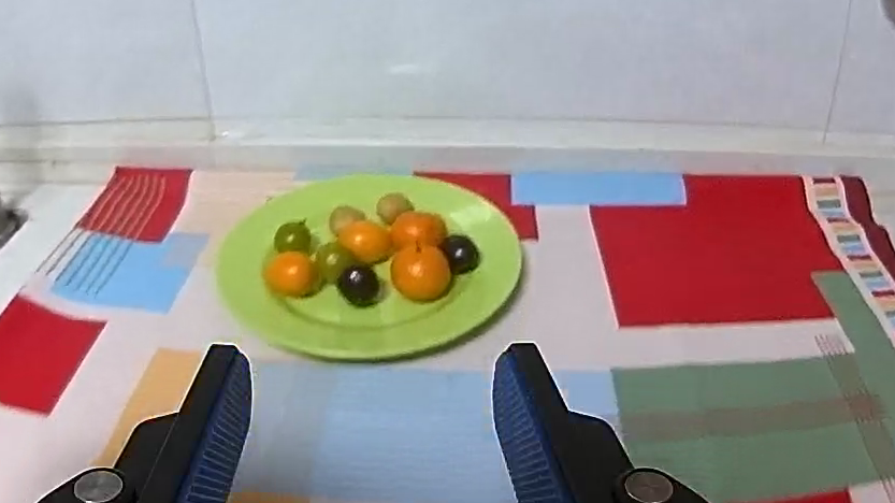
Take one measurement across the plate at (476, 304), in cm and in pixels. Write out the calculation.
True span ≈ 21.9 cm
Opposite edges: (215, 268), (522, 268)
Span in pixels = 522 - 215 = 307 px
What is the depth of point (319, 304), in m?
0.450
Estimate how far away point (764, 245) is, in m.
0.471
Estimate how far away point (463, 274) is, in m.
0.461
